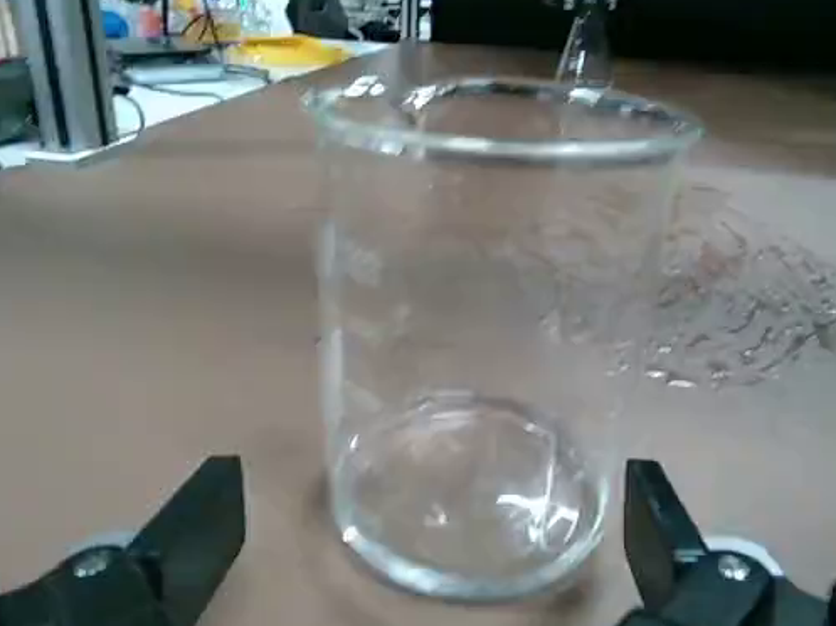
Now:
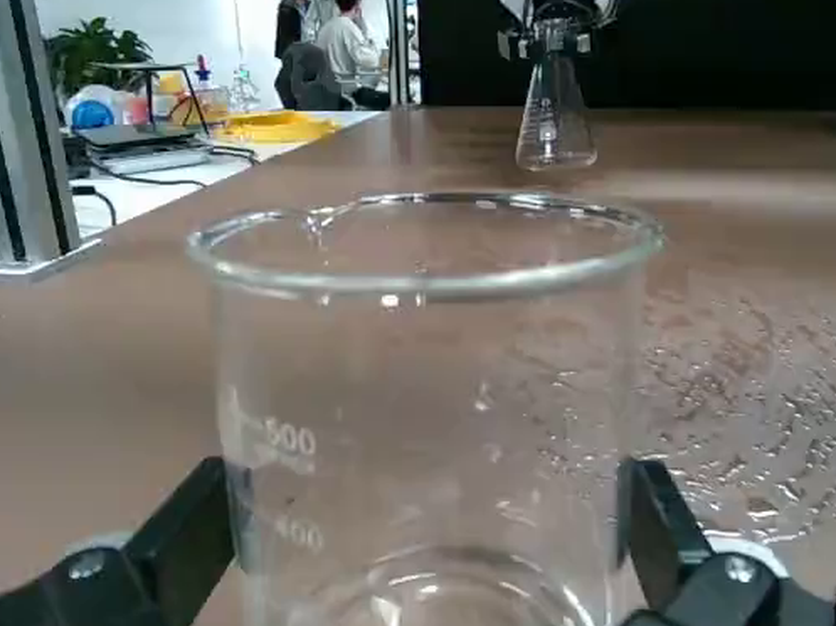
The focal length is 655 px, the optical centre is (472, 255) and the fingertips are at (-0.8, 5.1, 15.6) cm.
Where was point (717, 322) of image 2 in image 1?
[699, 238]
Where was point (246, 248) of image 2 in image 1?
[353, 109]
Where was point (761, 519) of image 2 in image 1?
[716, 376]
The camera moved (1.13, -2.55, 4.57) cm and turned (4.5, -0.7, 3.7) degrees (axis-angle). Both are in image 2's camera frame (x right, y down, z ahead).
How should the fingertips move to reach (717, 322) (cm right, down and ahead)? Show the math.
Match in image 1: (699, 238)
Lens distortion: small
Corrected for the turn = (699, 238) rotated by (-4.5, 0.7, -3.7) degrees = (708, 275)
Shift in y = 275 − 322 = -47 px
Pixels from centre = 275 − 255 = 20 px
Depth = (focal length × move down − pixels from centre × move ahead) ÷ shift = (655 × (-2.55) − 20 × 4.57) ÷ (-47) = (-1670.25 − 91.4) ÷ (-47) = -1761.65 ÷ (-47) = 37.5 cm
Right of the camera = (x − centre x) × depth ÷ focal length = (717 − 472) × 37.5 ÷ 655 = 14.0 cm
Down from the camera = (y − centre y) × depth ÷ focal length = (322 − 255) × 37.5 ÷ 655 = 3.8 cm
From the fingertips = (right, down, depth) − fingertips = (14.0, 3.8, 37.5) − (-0.8, 5.1, 15.6) = (14.8, -1.3, 21.9) cm
Between the fingers? no
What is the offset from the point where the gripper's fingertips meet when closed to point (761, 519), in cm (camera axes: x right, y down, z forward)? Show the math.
Match in image 1: (716, 376)
Lens distortion: small
Corrected for the turn = (716, 376) rotated by (-4.5, 0.7, -3.7) degrees = (739, 414)
Shift in y = 414 − 519 = -105 px
Pixels from centre = 414 − 255 = 159 px
Depth = (focal length × move down − pixels from centre × move ahead) ÷ shift = (655 × (-2.55) − 159 × 4.57) ÷ (-105) = (-1670.25 − 726.63) ÷ (-105) = -2396.88 ÷ (-105) = 22.8 cm
Right of the camera = (x − centre x) × depth ÷ focal length = (761 − 472) × 22.8 ÷ 655 = 10.1 cm
Down from the camera = (y − centre y) × depth ÷ focal length = (519 − 255) × 22.8 ÷ 655 = 9.2 cm
From the fingertips = (right, down, depth) − fingertips = (10.1, 9.2, 22.8) − (-0.8, 5.1, 15.6) = (10.9, 4.1, 7.2) cm
Between the fingers? no
